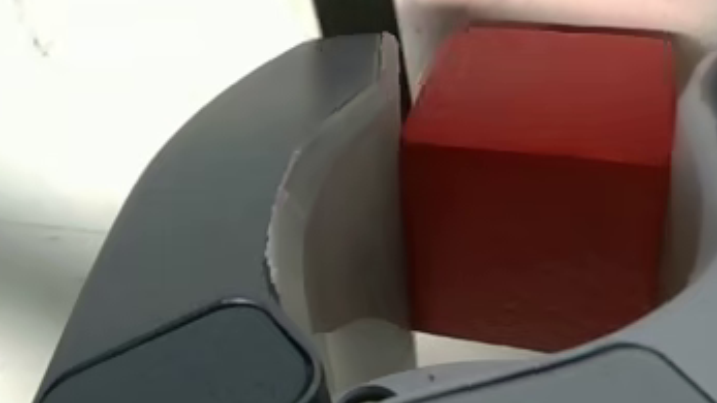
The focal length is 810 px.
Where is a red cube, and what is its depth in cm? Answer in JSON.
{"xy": [538, 133], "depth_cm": 11.9}
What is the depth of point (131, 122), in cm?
20.4
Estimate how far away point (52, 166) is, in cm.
22.3
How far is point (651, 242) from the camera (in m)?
0.114
